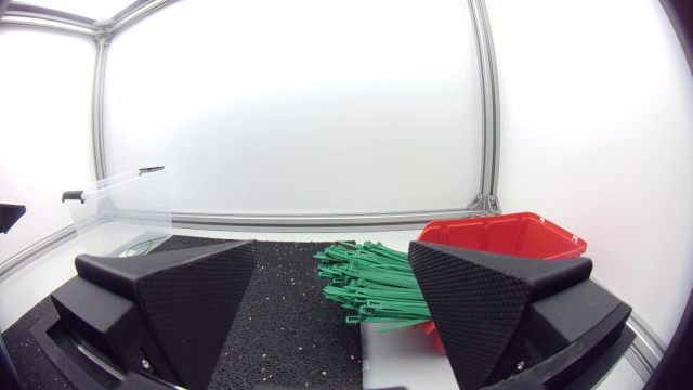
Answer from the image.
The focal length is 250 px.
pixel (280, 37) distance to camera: 55.3 cm.
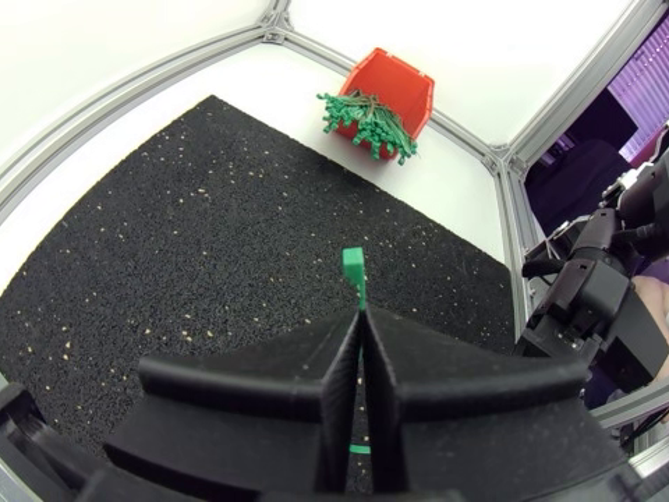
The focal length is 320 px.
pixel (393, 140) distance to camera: 39.8 cm.
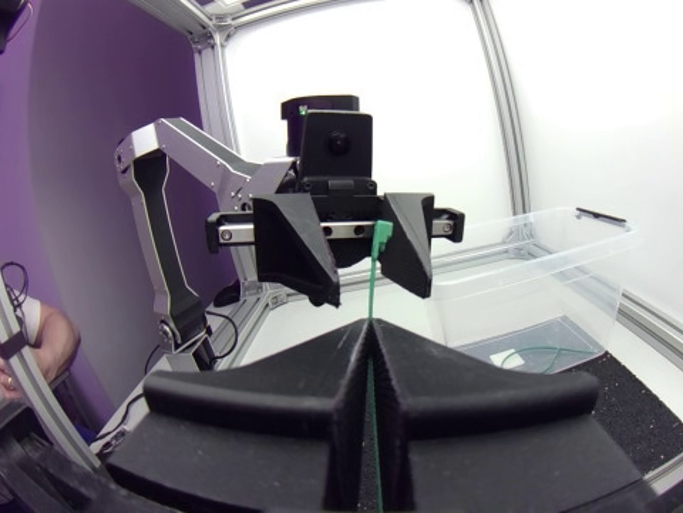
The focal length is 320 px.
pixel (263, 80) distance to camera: 73.7 cm.
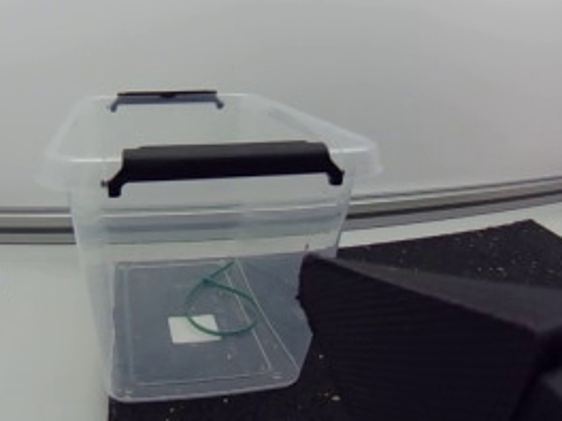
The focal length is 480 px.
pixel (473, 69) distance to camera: 72.2 cm.
